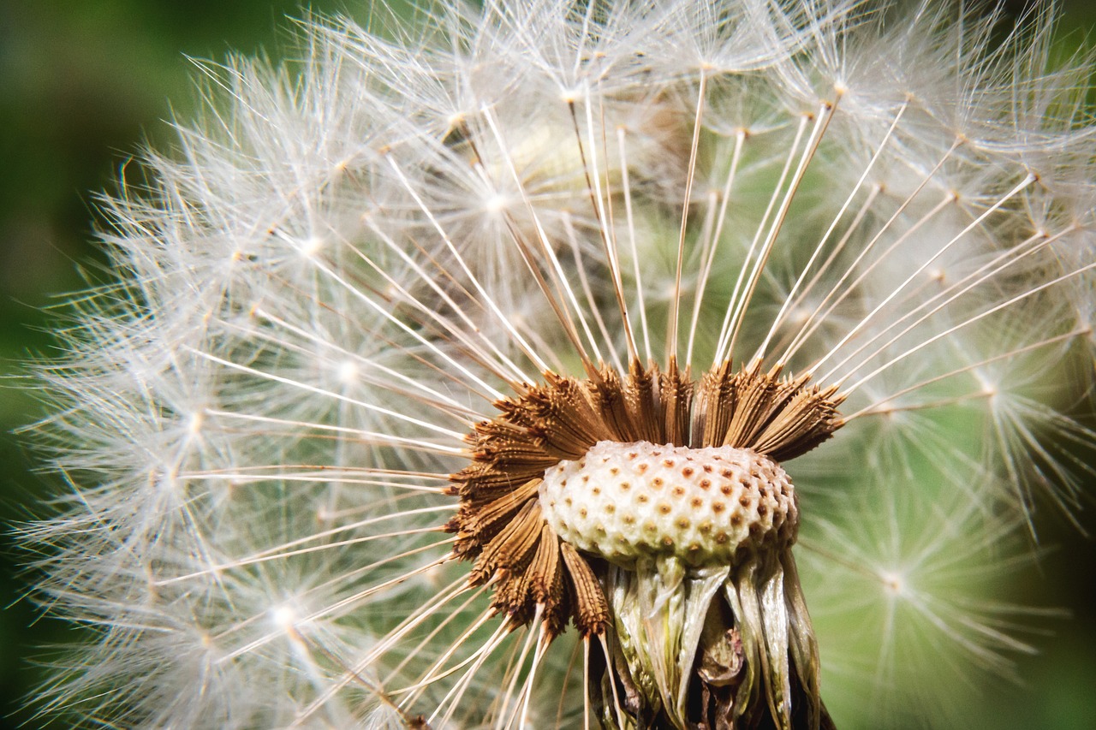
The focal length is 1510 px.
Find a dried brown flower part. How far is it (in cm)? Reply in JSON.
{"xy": [595, 420], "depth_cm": 4.8}
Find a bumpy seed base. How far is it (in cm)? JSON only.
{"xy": [669, 502], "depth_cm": 4.6}
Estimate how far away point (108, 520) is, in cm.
5.3
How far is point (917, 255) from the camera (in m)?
0.059
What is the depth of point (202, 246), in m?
0.054
